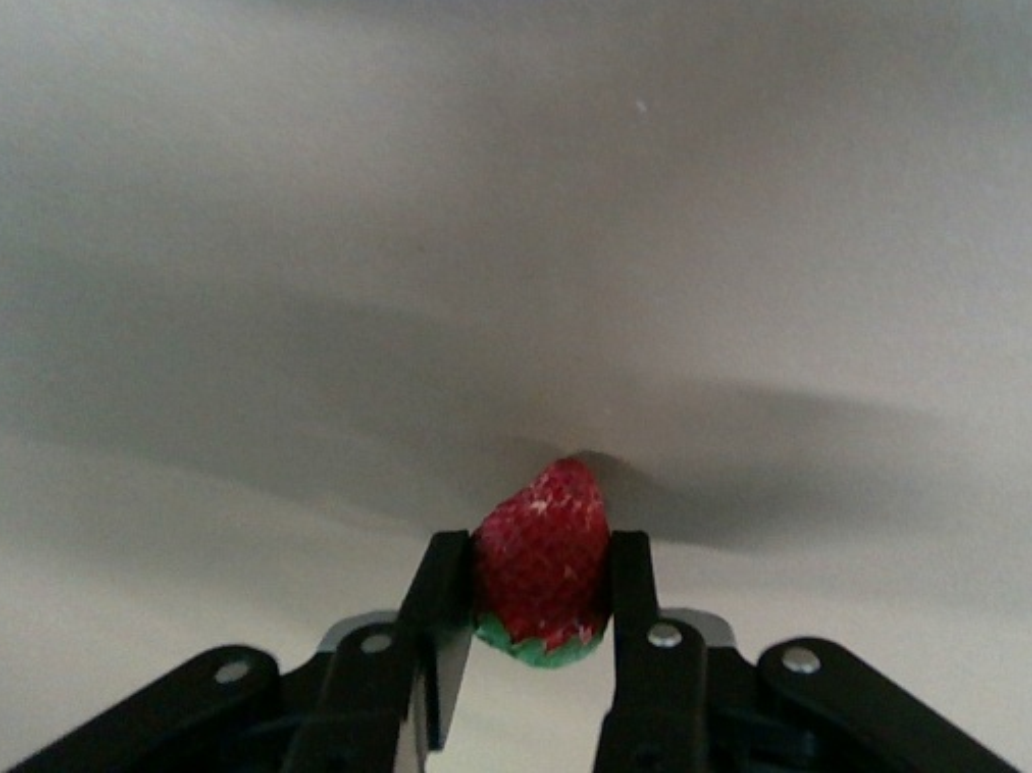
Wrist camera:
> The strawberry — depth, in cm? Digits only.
14.2
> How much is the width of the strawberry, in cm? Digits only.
2.5
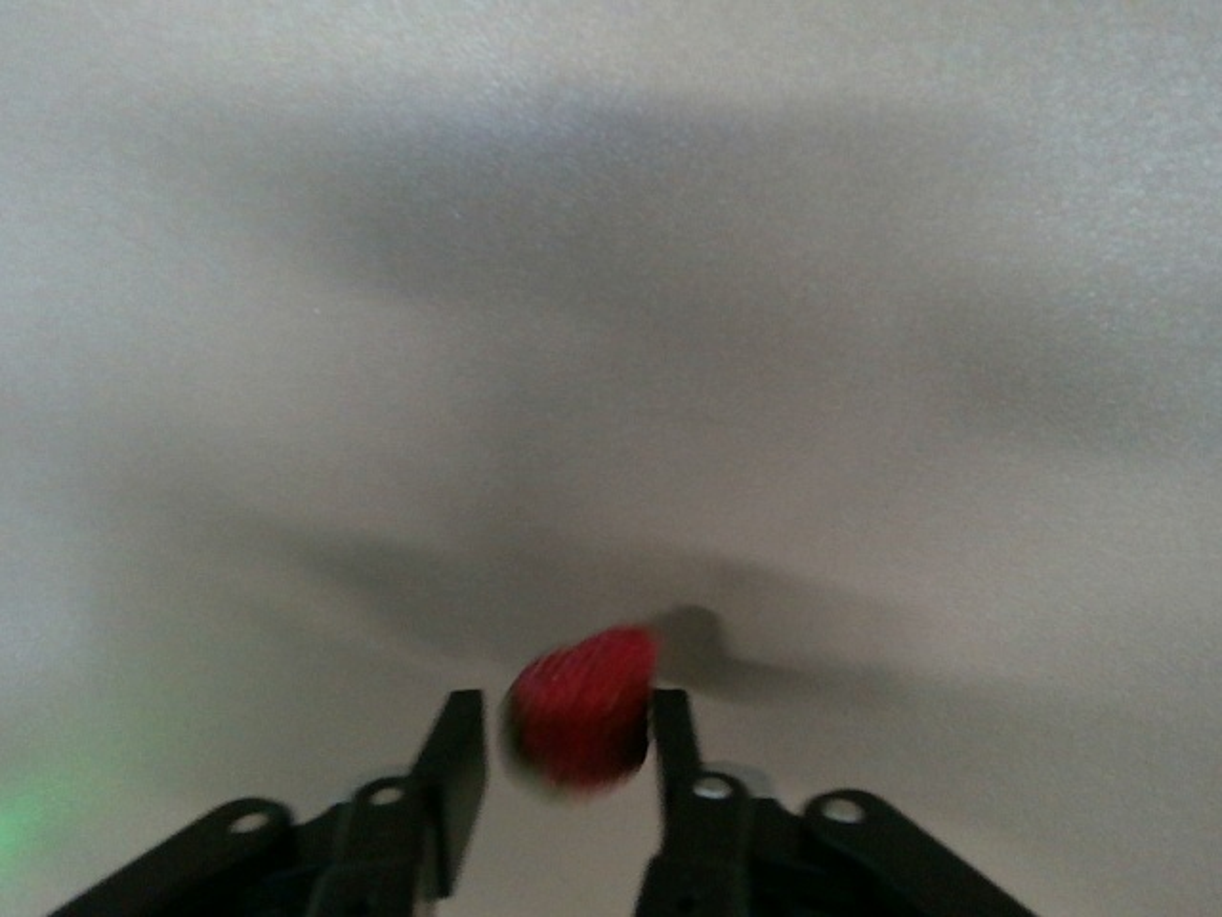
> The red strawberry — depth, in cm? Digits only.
14.3
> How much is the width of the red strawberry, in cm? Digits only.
2.7
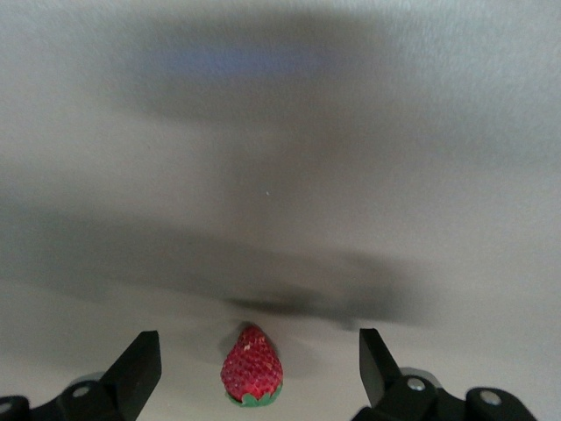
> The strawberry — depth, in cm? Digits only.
16.0
